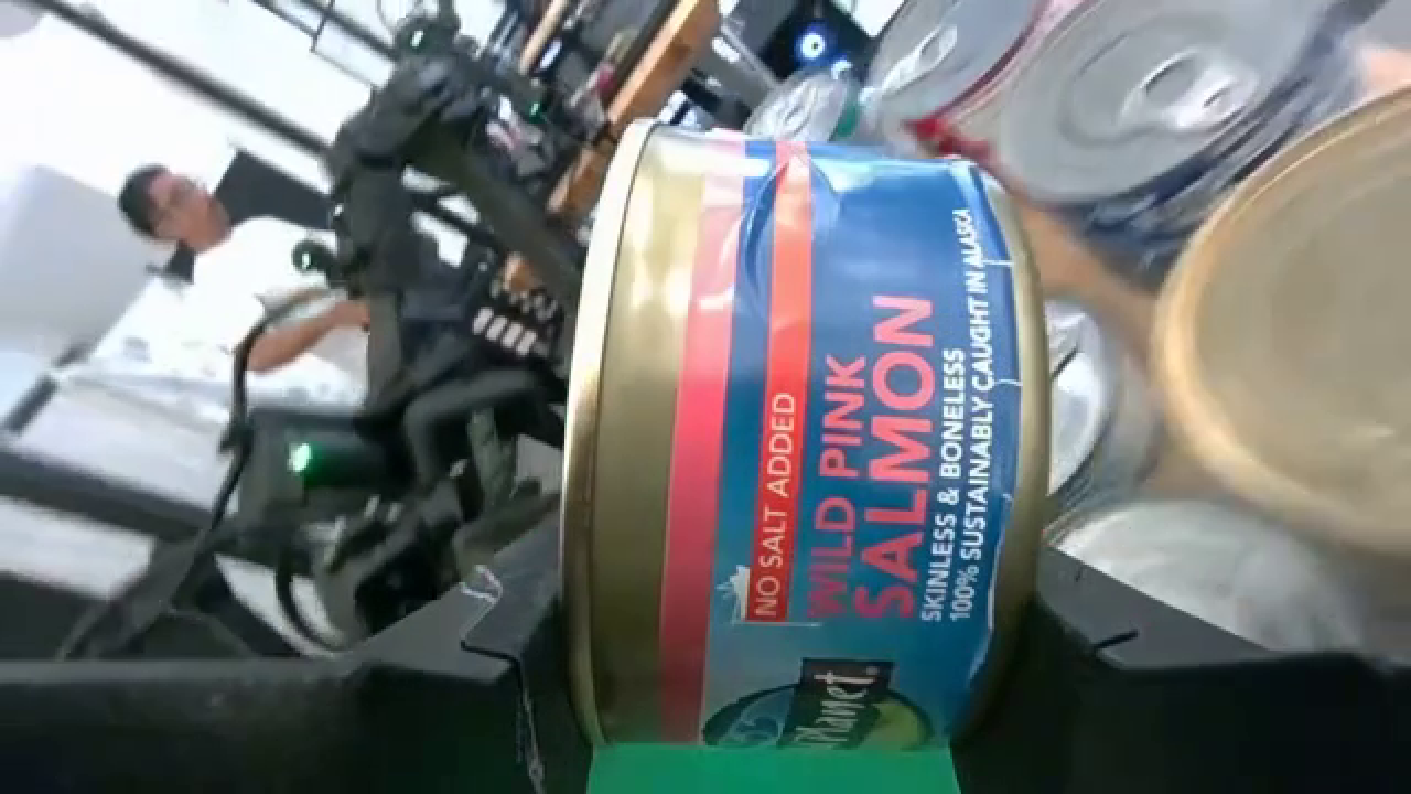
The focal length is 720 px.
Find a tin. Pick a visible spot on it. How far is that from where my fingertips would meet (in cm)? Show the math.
Where the fingertips would meet: at (770, 516), depth ≈ 10.9 cm
Tin: at (805, 459), depth ≈ 6.9 cm
Ahead = object depth − fingertip depth = 6.9 − 10.9 = -4.0 cm
Right of the fingertips ≈ 0.0 cm
Down from the fingertips ≈ -1.2 cm
Total distance = √(ahead² + right² + down²) = √((-4.0)² + 0.0² + (-1.2)²) = 4.2 cm
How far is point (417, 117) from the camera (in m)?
0.53
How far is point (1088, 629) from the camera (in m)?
0.06
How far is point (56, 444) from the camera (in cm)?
247.1
